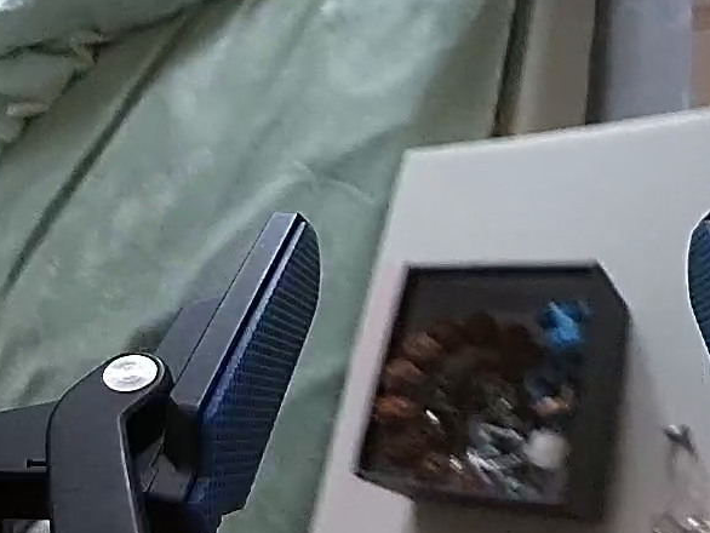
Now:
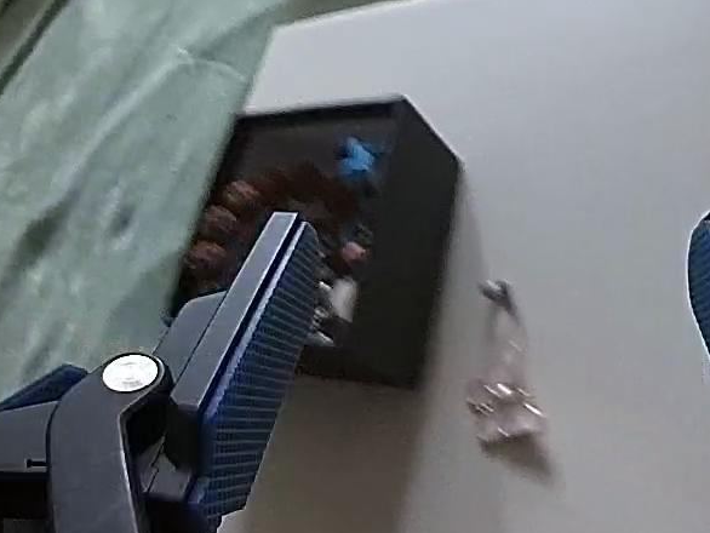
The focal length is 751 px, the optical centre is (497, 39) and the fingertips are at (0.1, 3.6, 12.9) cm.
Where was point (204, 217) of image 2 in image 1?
[386, 370]
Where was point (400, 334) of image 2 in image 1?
[588, 475]
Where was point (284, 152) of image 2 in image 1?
[455, 301]
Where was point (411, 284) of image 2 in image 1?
[595, 428]
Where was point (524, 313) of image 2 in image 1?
[703, 451]
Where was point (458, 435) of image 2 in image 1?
out of view
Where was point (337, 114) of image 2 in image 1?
[525, 273]
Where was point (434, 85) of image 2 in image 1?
[595, 230]
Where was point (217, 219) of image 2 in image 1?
[402, 373]
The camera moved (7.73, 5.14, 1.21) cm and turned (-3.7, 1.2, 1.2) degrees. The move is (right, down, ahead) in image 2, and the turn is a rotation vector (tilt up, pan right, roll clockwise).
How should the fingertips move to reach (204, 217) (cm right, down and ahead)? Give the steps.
Match in image 1: (386, 370)
Lens distortion: too large to triangulate
Estimated depth ≈ 31.5 cm
Right of the camera ≈ -13.3 cm
Down from the camera ≈ 8.1 cm
Offset = (right, down, depth) − fingertips = (-13.3, 8.1, 31.5) − (0.1, 3.6, 12.9) = (-13.4, 4.5, 18.6) cm
If I closed now, would that point be between the fingertips? no
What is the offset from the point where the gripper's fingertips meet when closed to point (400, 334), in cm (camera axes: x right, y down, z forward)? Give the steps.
Match in image 1: (588, 475)
Lens distortion: too large to triangulate
Estimated depth ≈ 28.1 cm
Right of the camera ≈ -3.9 cm
Down from the camera ≈ 11.8 cm
Offset = (right, down, depth) − fingertips = (-3.9, 11.8, 28.1) − (0.1, 3.6, 12.9) = (-4.0, 8.2, 15.2) cm
If I closed now, would that point be between the fingertips? no
